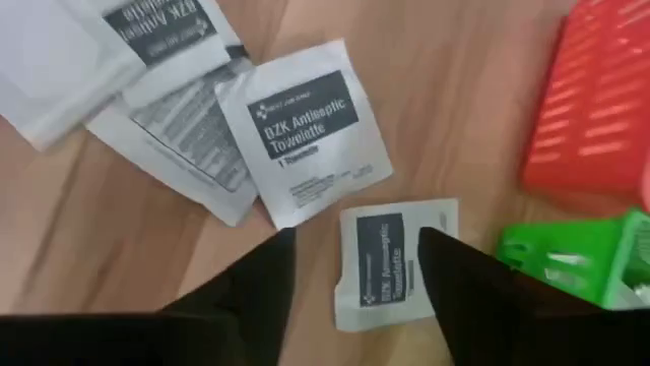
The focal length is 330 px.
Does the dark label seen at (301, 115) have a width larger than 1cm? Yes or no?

yes

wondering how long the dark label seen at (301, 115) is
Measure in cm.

3.7cm

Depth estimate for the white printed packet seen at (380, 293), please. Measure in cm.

13.6cm

